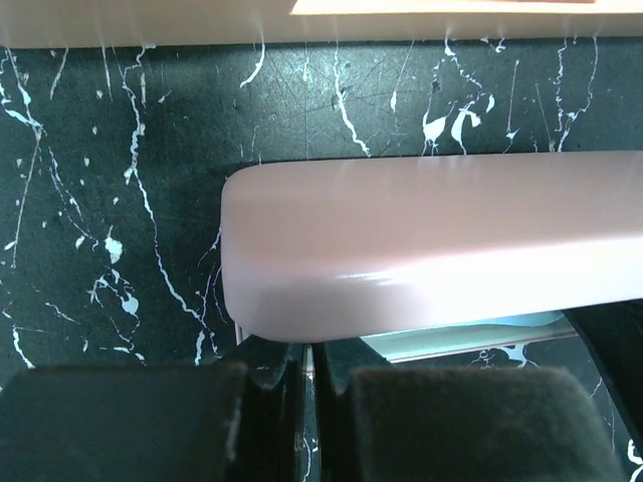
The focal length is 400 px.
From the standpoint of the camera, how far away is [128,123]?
4.96 inches

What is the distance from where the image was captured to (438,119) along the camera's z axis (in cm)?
14.7

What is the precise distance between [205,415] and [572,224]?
8.7cm

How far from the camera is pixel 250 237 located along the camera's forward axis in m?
0.081

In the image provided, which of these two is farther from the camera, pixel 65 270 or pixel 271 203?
pixel 65 270

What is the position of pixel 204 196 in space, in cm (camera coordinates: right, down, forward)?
(-3.9, -1.7, 13.8)

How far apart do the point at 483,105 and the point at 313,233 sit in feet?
0.346

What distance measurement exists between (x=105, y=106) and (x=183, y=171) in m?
0.030

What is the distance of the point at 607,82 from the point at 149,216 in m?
0.185

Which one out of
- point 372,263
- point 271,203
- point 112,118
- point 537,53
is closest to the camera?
point 372,263

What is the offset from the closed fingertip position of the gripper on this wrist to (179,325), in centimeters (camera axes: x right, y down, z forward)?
(-5.0, 1.3, 0.3)

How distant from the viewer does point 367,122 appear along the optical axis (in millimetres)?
142

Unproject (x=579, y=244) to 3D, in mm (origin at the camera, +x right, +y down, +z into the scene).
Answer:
(54, 0, 80)

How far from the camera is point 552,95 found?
0.503ft

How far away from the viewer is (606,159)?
14.2 centimetres

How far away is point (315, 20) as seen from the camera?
9.8cm

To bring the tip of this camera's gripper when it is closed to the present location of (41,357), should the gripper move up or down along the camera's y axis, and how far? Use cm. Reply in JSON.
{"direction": "down", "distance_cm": 2.4}

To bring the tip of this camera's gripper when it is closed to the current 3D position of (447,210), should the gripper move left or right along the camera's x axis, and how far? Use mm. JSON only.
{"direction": "right", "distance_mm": 33}

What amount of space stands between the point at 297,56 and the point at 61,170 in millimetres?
86

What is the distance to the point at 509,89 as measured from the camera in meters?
0.149

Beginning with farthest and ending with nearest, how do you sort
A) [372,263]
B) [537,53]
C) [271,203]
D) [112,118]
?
[537,53] > [112,118] > [271,203] > [372,263]

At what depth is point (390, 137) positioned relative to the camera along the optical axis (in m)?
0.145

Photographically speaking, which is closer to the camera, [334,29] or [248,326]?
[248,326]

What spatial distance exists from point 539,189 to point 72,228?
0.147 meters

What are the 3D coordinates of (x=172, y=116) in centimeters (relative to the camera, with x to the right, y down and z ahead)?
(-4.6, -4.1, 12.8)

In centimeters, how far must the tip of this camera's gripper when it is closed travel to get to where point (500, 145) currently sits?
9.6

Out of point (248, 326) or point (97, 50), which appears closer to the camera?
point (248, 326)
